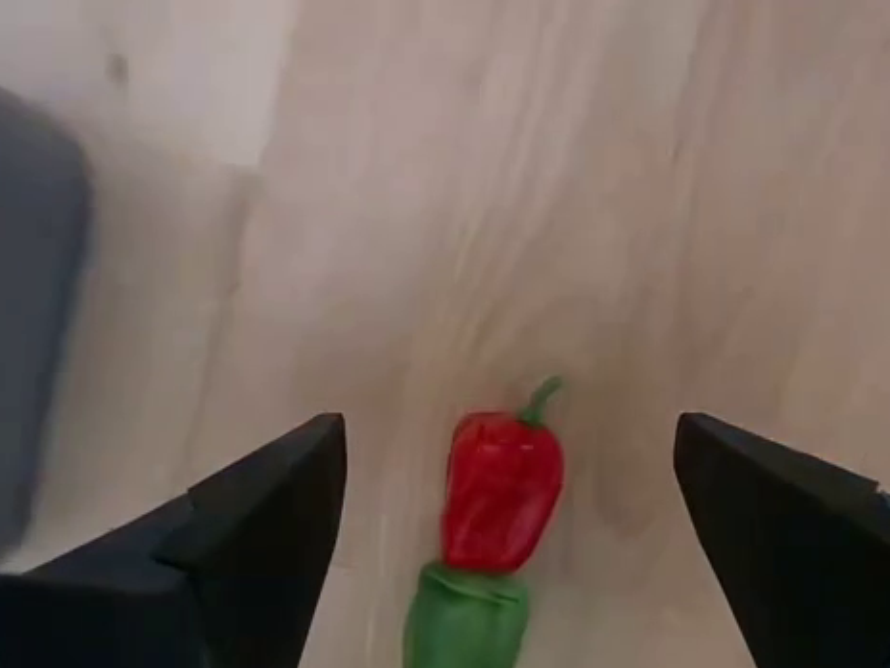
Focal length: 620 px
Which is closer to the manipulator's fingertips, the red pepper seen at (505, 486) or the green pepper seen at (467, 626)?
red pepper

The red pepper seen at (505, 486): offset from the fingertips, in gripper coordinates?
right 0.1 cm, then down 2.3 cm, then forward 2.5 cm

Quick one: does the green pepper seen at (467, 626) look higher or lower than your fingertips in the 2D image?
lower

